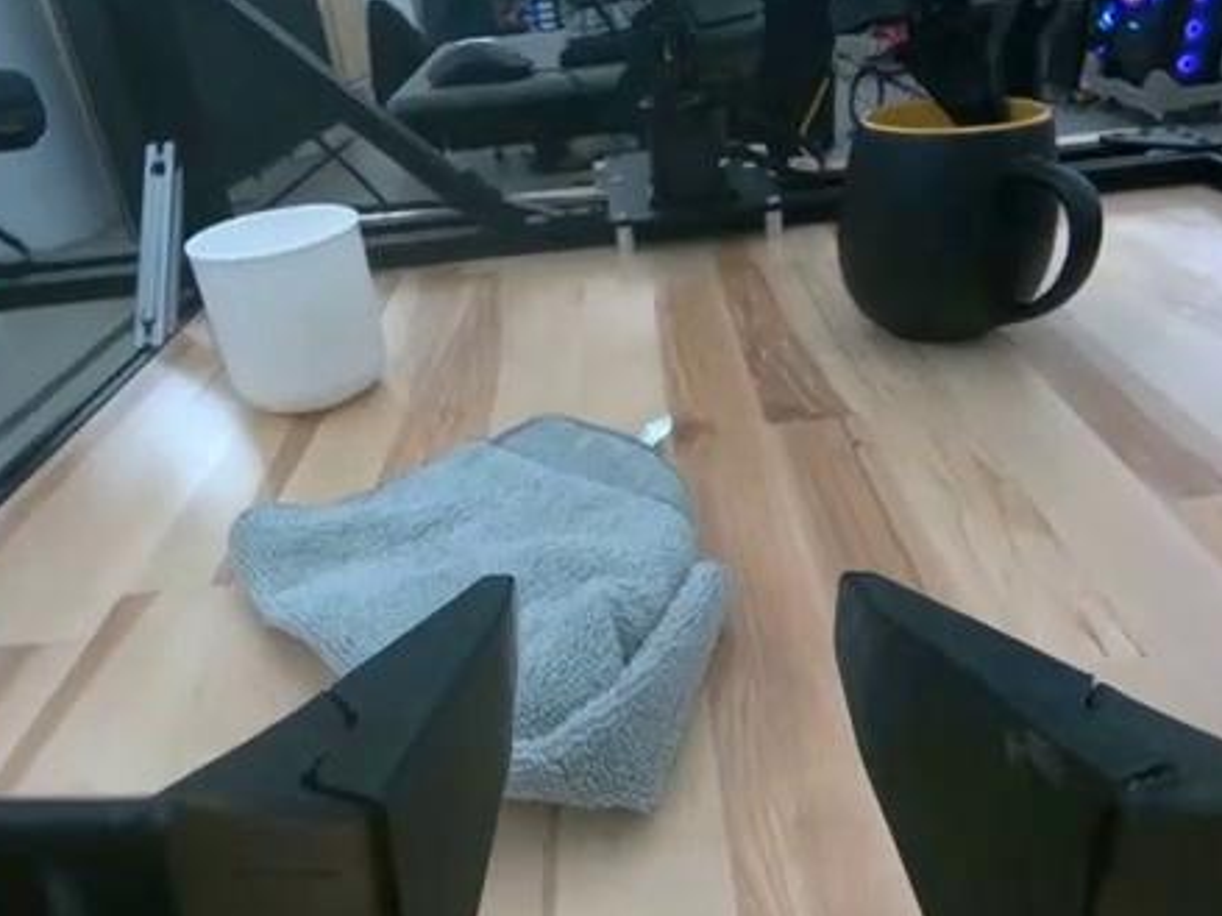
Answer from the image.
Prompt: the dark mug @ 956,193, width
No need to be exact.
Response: 12 centimeters

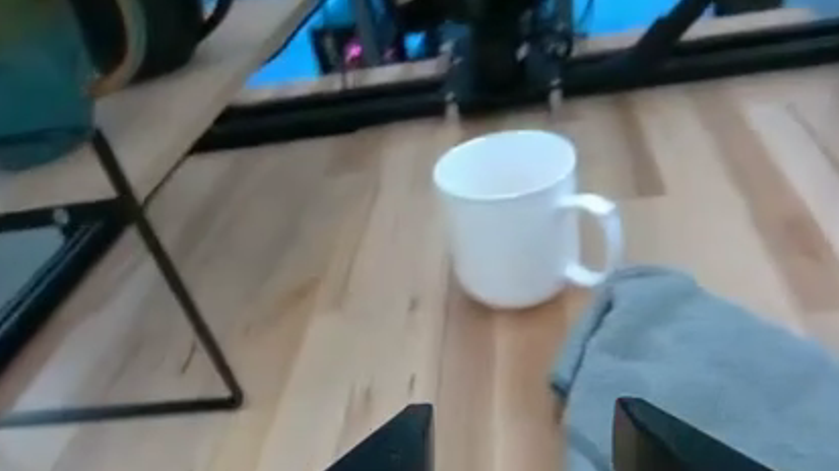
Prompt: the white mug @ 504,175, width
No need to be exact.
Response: 9 centimeters

